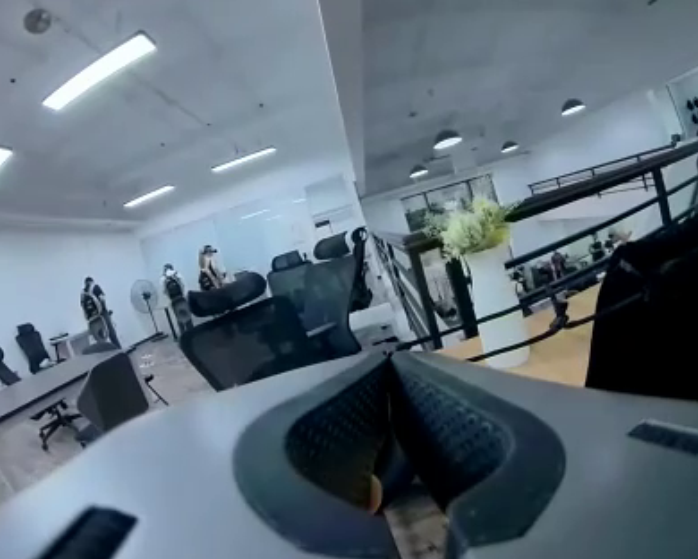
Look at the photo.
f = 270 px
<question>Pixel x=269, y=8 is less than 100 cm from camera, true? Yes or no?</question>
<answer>No.</answer>
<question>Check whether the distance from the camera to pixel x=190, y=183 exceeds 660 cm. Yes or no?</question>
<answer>No.</answer>
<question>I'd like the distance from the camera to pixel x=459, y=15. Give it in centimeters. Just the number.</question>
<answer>219.2</answer>
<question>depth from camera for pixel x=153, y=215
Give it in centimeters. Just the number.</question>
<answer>486.1</answer>
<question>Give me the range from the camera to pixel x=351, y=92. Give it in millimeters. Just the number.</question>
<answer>1778</answer>
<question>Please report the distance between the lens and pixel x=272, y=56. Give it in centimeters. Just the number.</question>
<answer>273.0</answer>
